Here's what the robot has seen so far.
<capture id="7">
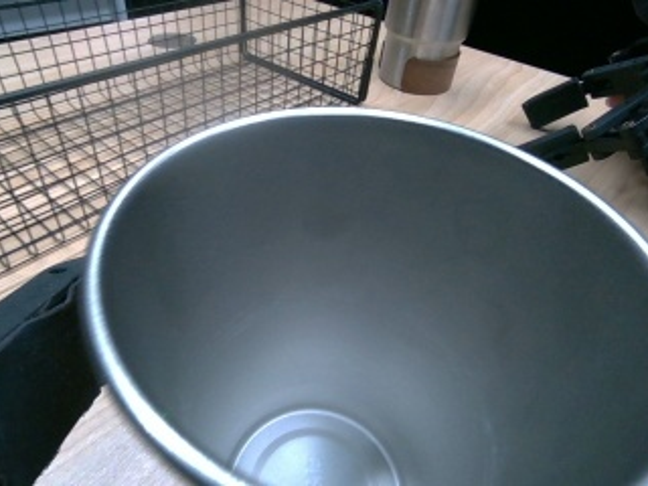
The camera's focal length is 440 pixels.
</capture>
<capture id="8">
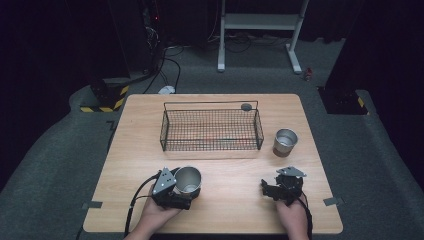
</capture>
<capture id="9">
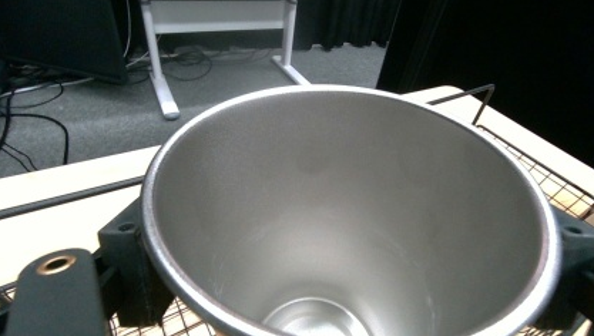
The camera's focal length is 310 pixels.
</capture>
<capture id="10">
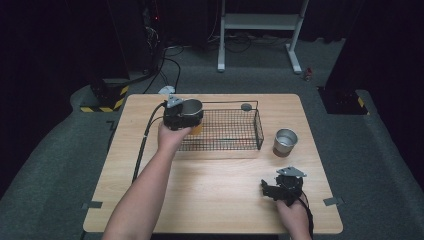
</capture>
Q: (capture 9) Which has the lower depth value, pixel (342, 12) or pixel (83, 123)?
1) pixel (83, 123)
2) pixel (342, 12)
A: 1
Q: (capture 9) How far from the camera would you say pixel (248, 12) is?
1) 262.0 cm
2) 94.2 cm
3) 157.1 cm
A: 3
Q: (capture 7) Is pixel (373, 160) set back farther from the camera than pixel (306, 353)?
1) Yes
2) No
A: 2
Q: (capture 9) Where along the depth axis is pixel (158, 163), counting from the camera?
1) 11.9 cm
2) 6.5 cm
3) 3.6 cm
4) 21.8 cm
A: 2
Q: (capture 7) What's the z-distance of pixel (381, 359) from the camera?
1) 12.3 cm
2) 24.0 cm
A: 1
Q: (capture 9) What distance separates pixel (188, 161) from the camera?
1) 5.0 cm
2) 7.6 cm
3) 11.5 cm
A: 2
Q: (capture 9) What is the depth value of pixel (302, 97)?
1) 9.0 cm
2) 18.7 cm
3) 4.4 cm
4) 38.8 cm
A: 1
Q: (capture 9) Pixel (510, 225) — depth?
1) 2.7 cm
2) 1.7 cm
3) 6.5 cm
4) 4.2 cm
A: 3
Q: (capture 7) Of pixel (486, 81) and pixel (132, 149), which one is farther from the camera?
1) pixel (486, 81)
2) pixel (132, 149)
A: 1
